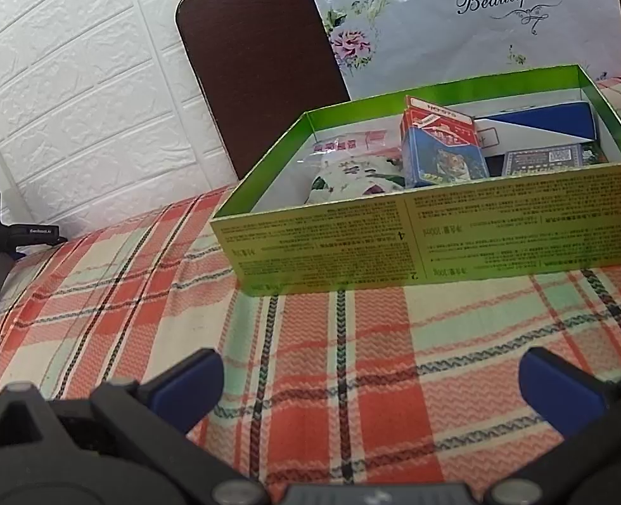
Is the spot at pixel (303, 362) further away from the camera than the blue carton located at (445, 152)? Nope
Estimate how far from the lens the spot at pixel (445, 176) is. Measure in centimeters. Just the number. 29.1
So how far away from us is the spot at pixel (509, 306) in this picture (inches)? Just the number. 9.8
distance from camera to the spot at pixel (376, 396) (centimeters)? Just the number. 23.0
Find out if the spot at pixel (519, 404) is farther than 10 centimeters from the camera Yep
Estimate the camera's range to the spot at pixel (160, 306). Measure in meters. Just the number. 0.393
